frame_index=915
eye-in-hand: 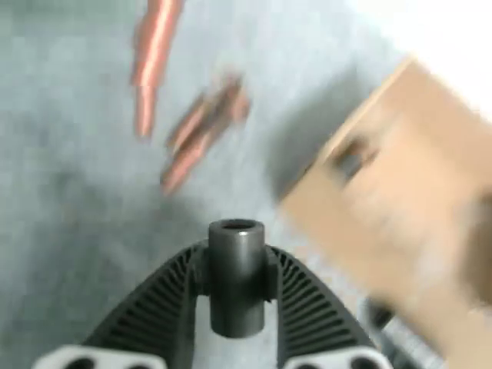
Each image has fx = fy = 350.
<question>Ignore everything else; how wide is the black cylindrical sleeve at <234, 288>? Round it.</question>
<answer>Just about 2 centimeters.</answer>
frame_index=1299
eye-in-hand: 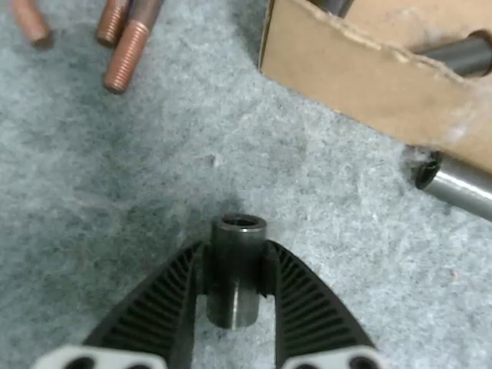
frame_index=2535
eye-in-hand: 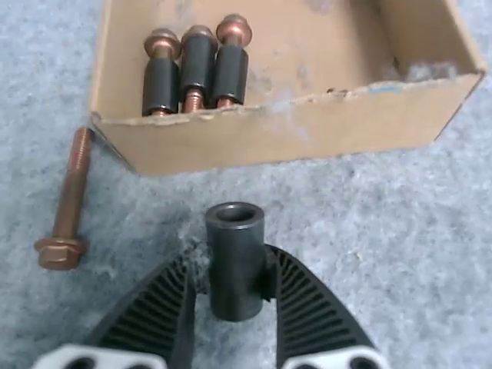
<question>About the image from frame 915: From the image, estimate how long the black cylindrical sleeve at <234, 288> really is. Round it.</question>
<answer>Best guess, 4 centimeters.</answer>
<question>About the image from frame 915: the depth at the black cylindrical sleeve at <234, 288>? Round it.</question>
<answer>Maybe 11 centimeters.</answer>
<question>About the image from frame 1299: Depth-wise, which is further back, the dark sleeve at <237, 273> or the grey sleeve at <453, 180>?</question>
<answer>The grey sleeve is farther.</answer>
